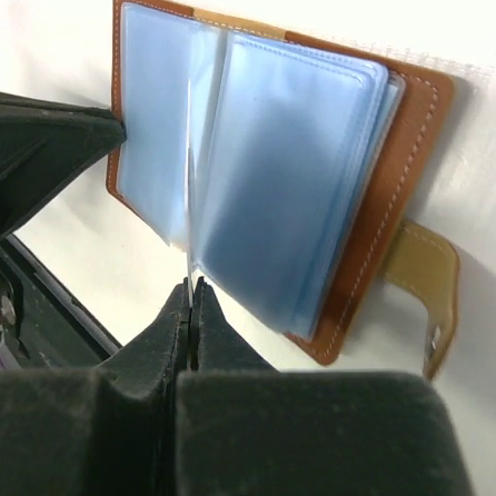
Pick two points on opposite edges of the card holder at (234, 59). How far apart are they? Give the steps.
Real size ≈ 9.7 cm
Opposite edges: (218, 282), (286, 32)
Apparent size = √((286 - 218)² + (282 - 32)²) = 259 px
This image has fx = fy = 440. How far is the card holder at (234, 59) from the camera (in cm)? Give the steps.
Distance = focal length · real size / apparent size = 440 · 9.7 / 259 = 16.5 cm
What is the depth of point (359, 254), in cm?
13.9
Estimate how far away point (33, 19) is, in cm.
27.0
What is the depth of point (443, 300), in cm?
13.0
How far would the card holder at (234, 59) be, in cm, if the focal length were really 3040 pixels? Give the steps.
Distance = focal length · real size / apparent size = 3040 · 9.7 / 259 = 113.9 cm
